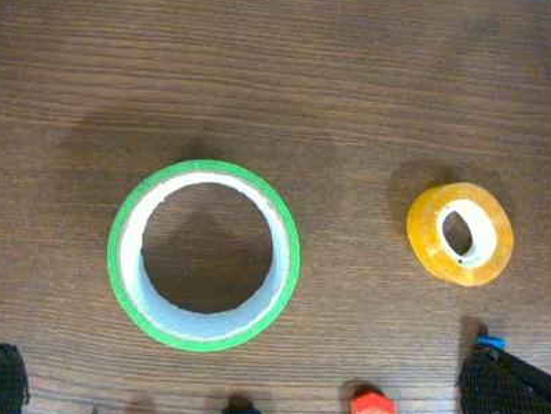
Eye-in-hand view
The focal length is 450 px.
By my estimate, the yellow tape roll near x=471, y=268 is 10 inches from the camera.
By my estimate, the green tape roll near x=190, y=330 is 8 inches from the camera.
A gripper closing on the yellow tape roll near x=471, y=268 needs an opening of about 2 inches.
A grasp on the green tape roll near x=190, y=330 requires a jaw opening of about 4 inches.
